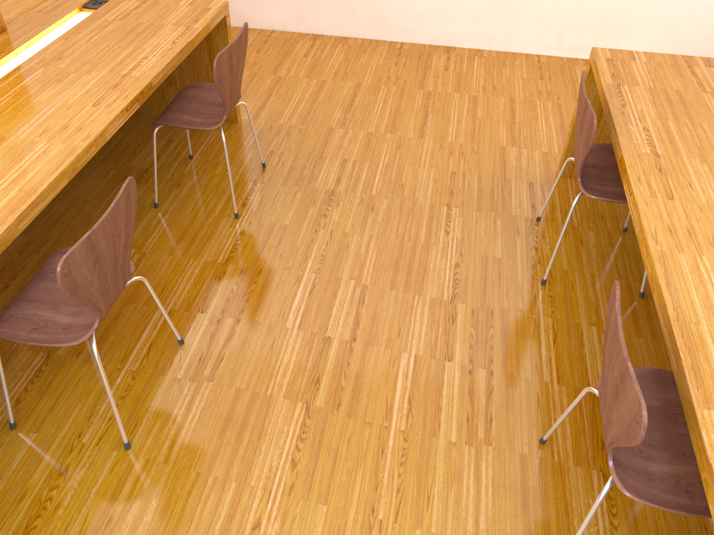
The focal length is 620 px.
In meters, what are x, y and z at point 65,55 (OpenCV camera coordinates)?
(-1.12, -0.81, 2.37)

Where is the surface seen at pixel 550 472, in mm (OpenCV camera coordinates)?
(553, 587, 1767)

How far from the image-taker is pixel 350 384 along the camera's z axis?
198cm

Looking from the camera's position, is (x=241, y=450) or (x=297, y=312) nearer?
(x=241, y=450)

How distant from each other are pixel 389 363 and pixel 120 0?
211 centimetres

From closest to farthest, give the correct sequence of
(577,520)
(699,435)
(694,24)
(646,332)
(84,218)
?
(699,435) → (577,520) → (646,332) → (84,218) → (694,24)

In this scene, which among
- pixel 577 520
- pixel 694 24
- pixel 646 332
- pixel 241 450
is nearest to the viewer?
pixel 577 520

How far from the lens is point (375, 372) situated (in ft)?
6.64

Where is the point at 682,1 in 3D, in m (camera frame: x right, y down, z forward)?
(1.93, -1.58, 3.67)

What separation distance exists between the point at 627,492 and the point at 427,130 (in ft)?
7.46

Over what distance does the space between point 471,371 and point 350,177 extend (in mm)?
1208

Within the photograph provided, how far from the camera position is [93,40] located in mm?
2484

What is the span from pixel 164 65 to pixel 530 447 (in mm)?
1862

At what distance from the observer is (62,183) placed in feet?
5.87

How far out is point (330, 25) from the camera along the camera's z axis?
4.13 m

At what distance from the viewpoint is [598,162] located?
2.32m

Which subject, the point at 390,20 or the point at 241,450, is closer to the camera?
the point at 241,450

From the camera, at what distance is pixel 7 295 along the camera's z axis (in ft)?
7.36

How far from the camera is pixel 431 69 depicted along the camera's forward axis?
3.80 m

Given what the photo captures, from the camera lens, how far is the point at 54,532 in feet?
5.26

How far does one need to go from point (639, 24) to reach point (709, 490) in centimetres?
346

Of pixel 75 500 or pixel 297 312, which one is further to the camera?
pixel 297 312

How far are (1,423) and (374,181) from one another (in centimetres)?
175
